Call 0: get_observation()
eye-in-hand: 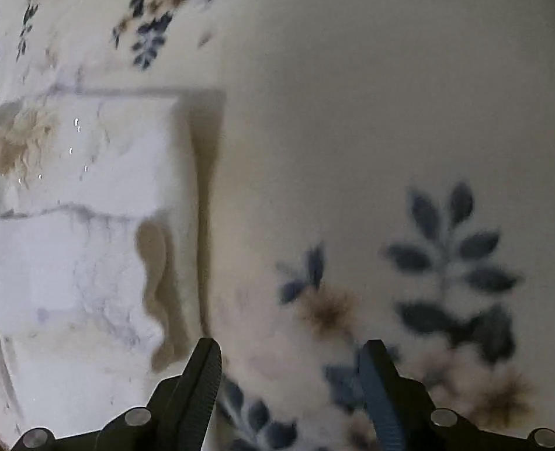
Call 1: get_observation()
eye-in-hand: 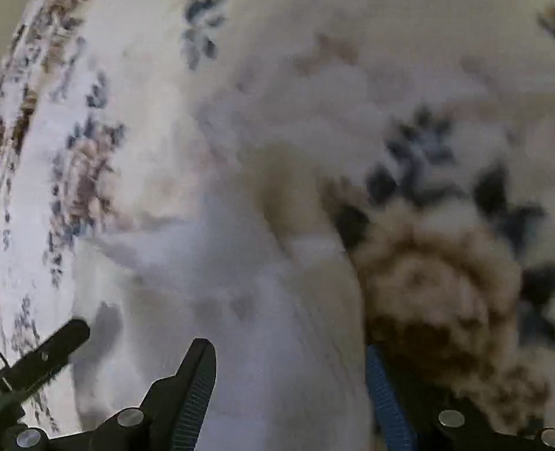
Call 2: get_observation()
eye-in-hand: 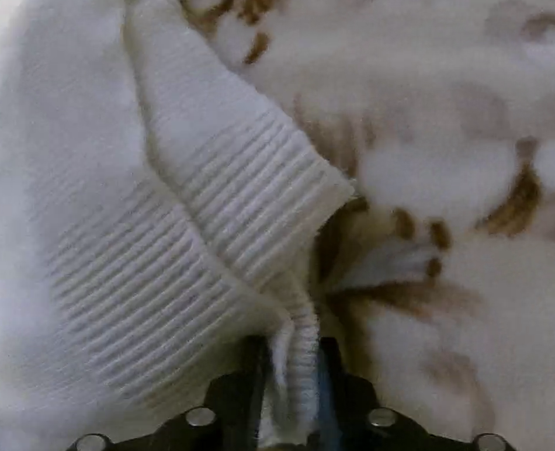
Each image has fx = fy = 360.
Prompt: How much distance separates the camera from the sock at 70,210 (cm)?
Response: about 10.2 cm

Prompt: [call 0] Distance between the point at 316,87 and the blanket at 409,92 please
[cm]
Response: about 5.1 cm

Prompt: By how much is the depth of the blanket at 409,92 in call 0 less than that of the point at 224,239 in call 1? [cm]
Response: 5.7 cm

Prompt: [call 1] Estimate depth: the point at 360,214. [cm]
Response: about 18.8 cm

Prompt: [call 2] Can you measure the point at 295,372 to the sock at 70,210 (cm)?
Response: about 8.6 cm

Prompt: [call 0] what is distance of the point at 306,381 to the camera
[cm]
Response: about 20.5 cm

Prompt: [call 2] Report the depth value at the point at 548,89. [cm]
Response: about 8.1 cm

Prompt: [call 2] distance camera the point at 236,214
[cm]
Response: about 9.8 cm

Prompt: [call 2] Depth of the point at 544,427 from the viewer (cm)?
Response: about 9.0 cm

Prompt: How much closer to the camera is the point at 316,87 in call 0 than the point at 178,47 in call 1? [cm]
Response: 10.1 cm

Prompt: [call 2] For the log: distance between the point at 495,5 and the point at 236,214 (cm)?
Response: about 10.5 cm

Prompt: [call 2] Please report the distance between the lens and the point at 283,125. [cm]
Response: about 10.0 cm

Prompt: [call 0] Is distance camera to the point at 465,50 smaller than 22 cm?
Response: yes

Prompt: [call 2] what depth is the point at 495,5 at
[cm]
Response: about 8.3 cm

